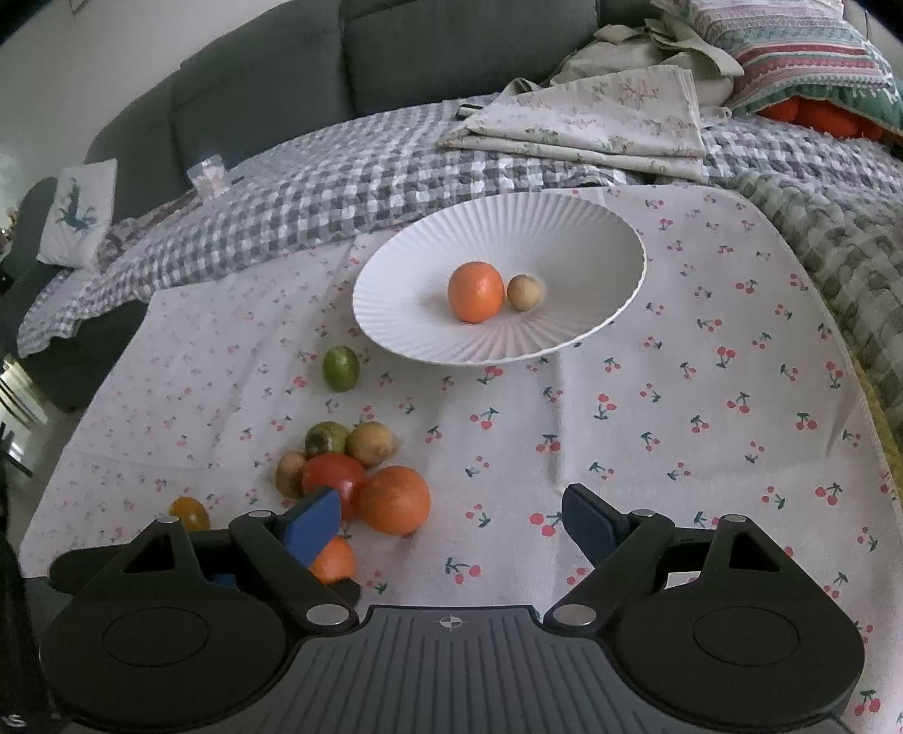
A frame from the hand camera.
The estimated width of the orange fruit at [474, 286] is 0.04 m.
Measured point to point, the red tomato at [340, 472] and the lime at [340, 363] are 0.09 m apart.
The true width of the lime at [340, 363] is 0.03 m.
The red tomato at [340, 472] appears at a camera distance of 0.22 m.
